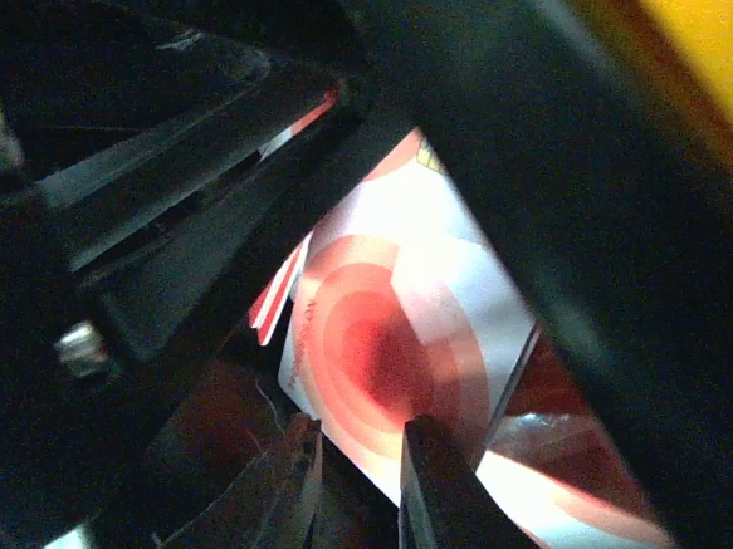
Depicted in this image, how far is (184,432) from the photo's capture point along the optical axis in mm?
109

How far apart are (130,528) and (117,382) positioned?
6.0 centimetres

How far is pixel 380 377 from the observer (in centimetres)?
10.1

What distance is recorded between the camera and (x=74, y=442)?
0.047m

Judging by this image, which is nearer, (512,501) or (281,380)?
(512,501)

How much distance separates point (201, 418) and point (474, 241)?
75mm

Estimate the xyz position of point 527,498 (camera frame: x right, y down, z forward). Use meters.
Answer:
(0.030, 0.041, 0.091)

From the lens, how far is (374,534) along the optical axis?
0.374ft

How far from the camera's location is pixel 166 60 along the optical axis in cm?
12.6

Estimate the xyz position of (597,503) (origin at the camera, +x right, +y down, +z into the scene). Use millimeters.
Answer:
(39, 38, 83)

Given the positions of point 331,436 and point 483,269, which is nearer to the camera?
point 483,269

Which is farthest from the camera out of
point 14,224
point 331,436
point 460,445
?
point 331,436

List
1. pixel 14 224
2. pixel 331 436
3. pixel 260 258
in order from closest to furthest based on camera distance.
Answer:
pixel 14 224, pixel 260 258, pixel 331 436

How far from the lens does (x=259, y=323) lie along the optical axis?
12.8 centimetres

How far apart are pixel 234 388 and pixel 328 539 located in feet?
0.134

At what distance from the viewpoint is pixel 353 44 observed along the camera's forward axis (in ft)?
0.216

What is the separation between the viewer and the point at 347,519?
0.113 metres

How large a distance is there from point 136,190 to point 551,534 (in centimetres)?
9.0

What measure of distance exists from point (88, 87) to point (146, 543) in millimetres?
101

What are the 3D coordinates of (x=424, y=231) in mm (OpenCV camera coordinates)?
(10, -8, 88)

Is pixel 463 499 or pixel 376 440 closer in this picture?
pixel 463 499

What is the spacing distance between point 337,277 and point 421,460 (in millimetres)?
45

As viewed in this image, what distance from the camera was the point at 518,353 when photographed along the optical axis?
3.16 inches
